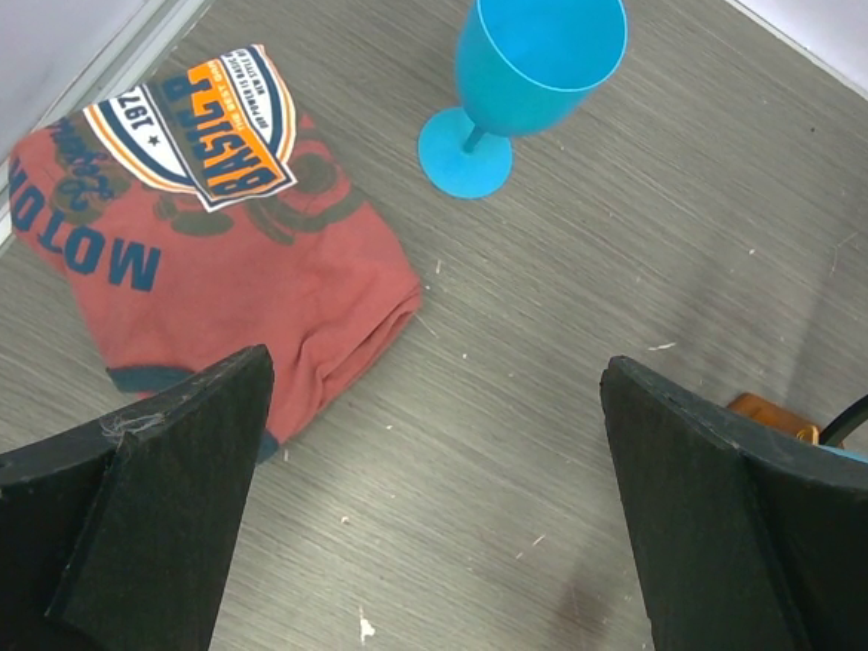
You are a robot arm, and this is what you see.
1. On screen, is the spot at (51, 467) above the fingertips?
No.
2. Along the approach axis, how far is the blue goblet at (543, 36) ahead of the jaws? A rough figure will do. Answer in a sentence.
Along where the gripper points, the separation between its tips and the blue goblet at (543, 36) is 0.26 meters.
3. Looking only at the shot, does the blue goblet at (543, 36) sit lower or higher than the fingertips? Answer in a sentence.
The blue goblet at (543, 36) is higher in the shot.
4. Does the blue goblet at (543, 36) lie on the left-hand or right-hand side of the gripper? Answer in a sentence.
The blue goblet at (543, 36) is positioned to the gripper's right.
